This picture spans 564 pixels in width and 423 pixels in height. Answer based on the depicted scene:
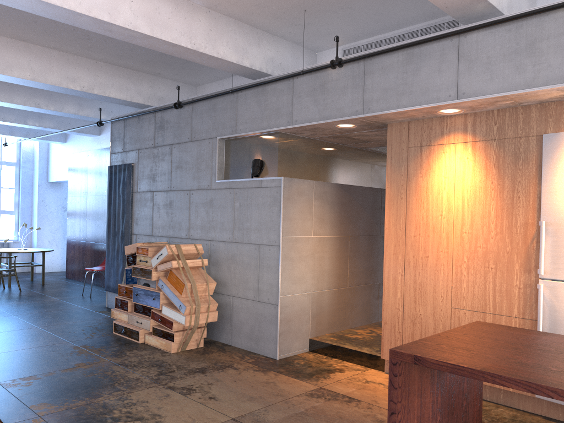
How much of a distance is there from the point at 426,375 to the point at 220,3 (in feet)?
14.4

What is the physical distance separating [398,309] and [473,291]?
86 centimetres

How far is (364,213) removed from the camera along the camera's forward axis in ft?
22.7

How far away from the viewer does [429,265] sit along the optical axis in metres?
4.94

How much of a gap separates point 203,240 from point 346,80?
3.01 meters

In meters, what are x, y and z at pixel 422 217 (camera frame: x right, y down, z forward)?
(1.23, -0.05, 5.00)

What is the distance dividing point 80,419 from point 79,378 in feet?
3.50

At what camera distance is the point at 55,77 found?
22.8 ft

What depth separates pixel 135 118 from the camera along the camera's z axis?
808 cm

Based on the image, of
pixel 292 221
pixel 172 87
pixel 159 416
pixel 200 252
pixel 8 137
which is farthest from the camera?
pixel 8 137

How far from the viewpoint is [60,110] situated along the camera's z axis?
8.75m

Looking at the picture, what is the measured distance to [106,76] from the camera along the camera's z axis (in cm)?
748

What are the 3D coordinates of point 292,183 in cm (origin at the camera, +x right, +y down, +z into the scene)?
(-12, -46, 583)

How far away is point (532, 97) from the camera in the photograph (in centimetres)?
404

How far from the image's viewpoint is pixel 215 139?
21.6 ft

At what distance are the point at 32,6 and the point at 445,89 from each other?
373 cm

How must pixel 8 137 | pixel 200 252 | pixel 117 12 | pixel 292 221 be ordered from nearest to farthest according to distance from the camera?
1. pixel 117 12
2. pixel 292 221
3. pixel 200 252
4. pixel 8 137

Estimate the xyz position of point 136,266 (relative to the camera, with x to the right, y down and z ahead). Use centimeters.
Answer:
(-218, 59, 643)

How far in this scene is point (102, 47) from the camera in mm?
6763

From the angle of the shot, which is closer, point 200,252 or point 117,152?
point 200,252

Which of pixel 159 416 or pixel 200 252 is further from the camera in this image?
pixel 200 252

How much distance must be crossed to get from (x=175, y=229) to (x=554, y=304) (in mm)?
5113

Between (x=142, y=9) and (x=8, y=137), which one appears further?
(x=8, y=137)
